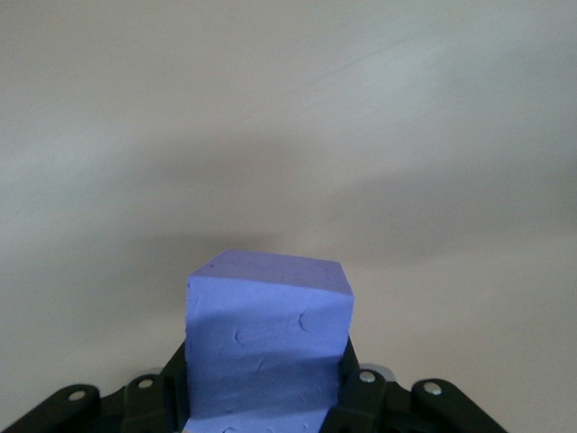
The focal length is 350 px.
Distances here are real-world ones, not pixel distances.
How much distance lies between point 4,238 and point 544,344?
18.60 inches

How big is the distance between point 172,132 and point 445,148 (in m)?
0.209

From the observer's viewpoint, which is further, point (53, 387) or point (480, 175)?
point (53, 387)

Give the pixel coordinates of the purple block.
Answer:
(268, 348)

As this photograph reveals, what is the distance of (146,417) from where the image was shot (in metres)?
0.089

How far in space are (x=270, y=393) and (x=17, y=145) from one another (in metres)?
0.272

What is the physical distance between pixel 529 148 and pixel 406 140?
0.319 feet

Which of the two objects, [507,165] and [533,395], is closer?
[507,165]

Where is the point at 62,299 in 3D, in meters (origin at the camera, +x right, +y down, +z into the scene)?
(-0.195, 0.069, 0.295)

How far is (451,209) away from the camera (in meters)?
0.280

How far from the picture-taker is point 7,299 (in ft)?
0.967

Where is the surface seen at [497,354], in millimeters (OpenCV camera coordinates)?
(188, 124, 314)

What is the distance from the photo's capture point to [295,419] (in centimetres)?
12.4

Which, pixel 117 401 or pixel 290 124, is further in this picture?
pixel 290 124

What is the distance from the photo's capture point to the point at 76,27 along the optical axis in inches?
9.58

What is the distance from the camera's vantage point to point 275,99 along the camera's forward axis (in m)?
0.257

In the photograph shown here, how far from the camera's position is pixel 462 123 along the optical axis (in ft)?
0.861

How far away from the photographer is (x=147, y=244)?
0.284 m
